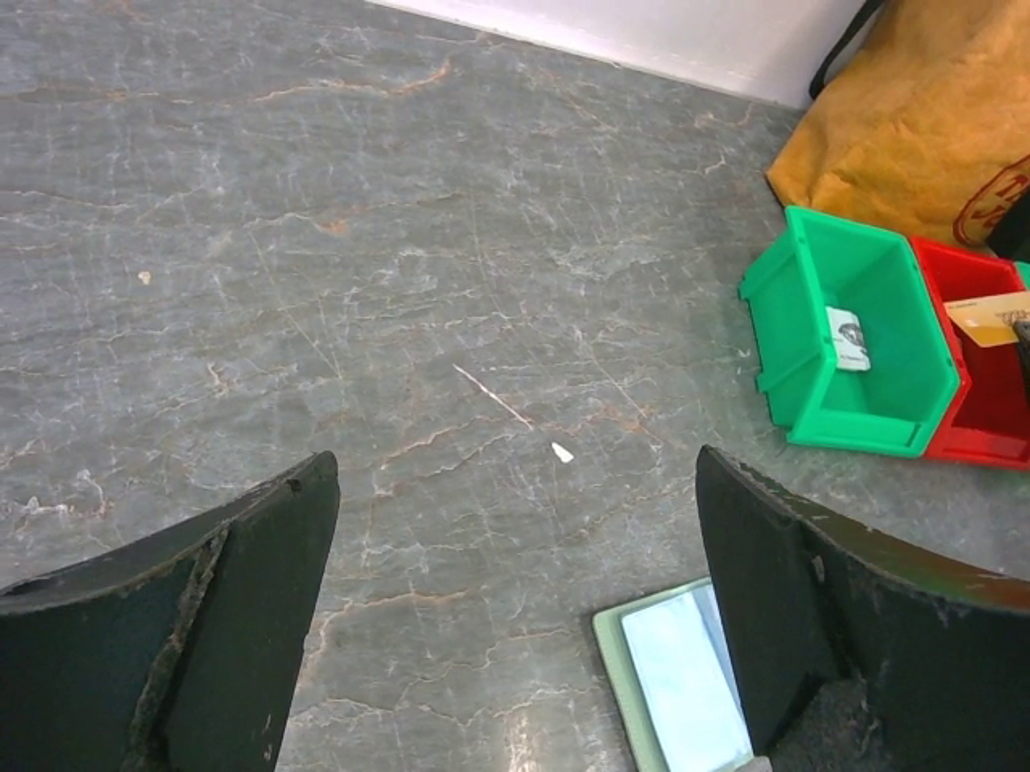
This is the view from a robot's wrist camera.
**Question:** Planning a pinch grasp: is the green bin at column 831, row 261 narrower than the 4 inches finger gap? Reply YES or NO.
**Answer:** NO

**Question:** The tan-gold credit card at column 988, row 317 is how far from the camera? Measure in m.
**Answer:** 0.501 meters

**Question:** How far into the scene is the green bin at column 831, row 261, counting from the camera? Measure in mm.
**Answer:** 533 millimeters

